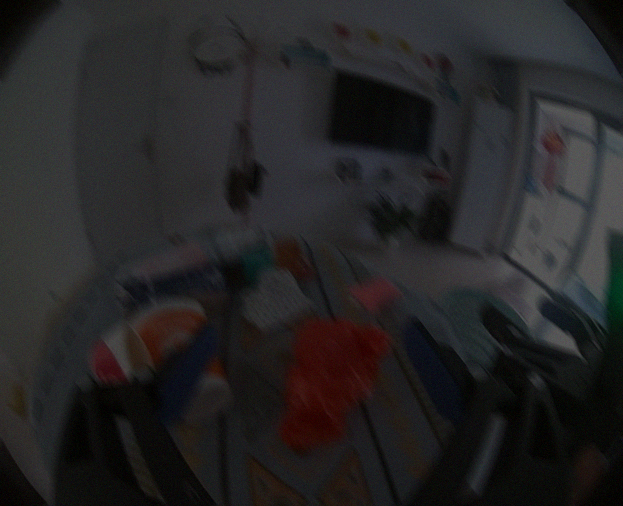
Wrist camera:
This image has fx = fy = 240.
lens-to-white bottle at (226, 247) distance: 28.9 centimetres
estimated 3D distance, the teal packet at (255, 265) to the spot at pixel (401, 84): 216.7 centimetres
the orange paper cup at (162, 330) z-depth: 17.9 centimetres
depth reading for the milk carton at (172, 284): 24.0 centimetres
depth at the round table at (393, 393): 21.4 centimetres
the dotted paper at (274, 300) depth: 29.8 centimetres
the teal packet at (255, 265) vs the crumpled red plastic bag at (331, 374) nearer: The crumpled red plastic bag
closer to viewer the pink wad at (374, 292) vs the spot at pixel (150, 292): The spot at pixel (150, 292)
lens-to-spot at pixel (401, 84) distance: 157.2 centimetres
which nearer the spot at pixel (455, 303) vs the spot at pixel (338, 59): The spot at pixel (455, 303)
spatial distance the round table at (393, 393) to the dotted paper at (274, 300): 18.3 centimetres
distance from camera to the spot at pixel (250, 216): 183.6 centimetres
